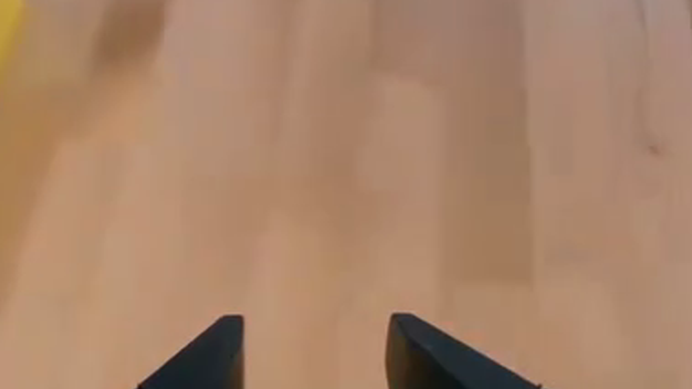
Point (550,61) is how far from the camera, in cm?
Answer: 37.8 centimeters
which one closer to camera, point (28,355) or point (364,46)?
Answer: point (28,355)
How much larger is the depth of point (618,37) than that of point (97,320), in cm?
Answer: 9.2 centimeters
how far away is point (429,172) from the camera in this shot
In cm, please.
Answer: 33.9 centimeters
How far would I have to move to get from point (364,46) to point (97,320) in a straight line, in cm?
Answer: 23.1 centimeters
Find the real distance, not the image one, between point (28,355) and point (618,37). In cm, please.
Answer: 38.4 centimeters
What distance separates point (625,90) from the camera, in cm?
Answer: 36.6 centimeters
